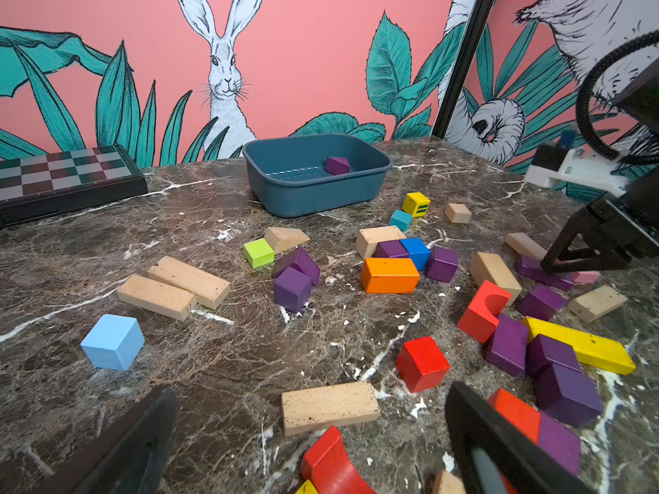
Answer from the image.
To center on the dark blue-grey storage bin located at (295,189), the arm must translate left.
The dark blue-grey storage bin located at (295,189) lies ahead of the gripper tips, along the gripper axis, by 324mm.
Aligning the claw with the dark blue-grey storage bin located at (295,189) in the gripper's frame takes 19mm to the left and 32mm down.
